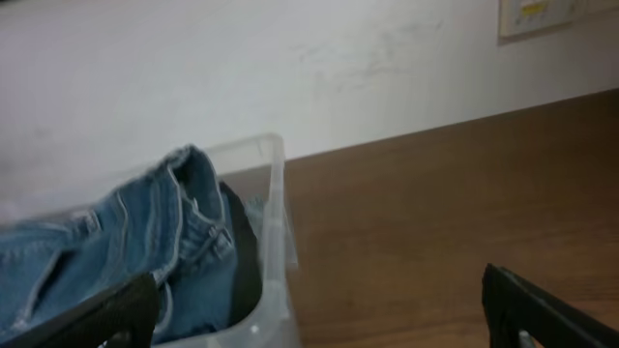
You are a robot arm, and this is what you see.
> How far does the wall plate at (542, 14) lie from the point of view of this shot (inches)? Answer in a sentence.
From where the picture was taken, the wall plate at (542, 14) is about 21 in away.
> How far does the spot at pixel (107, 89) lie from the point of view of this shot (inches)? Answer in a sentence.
From where the picture was taken, the spot at pixel (107, 89) is about 23 in away.
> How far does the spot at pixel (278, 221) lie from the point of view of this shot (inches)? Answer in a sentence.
From where the picture was taken, the spot at pixel (278, 221) is about 9 in away.
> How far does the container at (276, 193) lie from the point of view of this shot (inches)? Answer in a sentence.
From where the picture was taken, the container at (276, 193) is about 10 in away.
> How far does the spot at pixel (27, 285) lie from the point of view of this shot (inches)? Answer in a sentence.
From where the picture was taken, the spot at pixel (27, 285) is about 12 in away.
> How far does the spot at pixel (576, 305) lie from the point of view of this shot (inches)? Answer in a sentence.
From where the picture was taken, the spot at pixel (576, 305) is about 10 in away.
